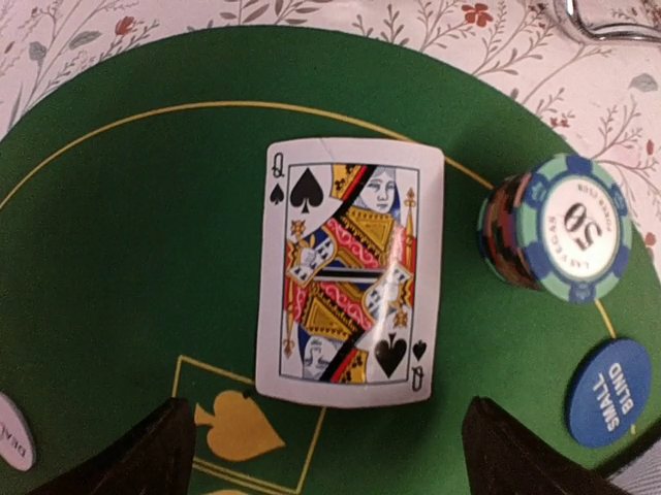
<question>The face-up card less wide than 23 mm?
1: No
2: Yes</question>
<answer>1</answer>
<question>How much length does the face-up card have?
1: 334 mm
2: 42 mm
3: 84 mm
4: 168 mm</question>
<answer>3</answer>
